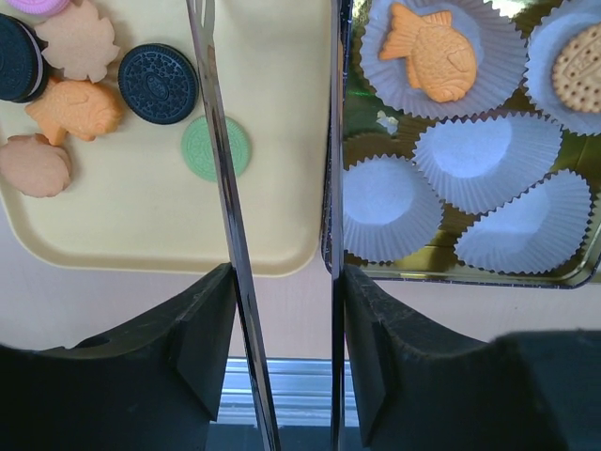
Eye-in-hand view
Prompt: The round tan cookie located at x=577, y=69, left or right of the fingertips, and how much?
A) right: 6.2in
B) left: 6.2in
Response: A

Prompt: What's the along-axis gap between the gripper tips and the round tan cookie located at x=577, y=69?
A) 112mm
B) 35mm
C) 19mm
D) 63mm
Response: A

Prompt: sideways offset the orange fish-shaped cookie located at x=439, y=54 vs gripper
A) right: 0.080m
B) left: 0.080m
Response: A

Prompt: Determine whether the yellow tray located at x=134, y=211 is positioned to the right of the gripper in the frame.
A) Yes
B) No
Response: B

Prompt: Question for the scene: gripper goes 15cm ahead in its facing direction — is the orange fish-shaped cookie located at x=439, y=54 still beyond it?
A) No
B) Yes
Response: A

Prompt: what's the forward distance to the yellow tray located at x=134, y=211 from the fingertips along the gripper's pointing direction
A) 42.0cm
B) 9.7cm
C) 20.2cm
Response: B

